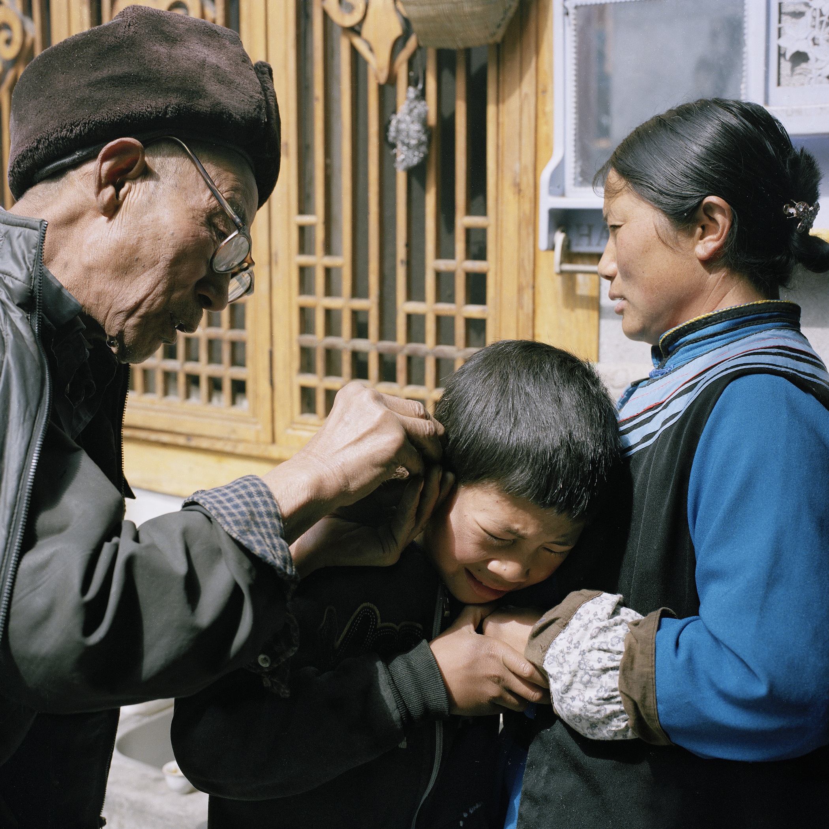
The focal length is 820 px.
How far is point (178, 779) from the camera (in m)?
3.137
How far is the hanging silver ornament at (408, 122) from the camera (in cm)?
365.2
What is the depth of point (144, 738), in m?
3.639
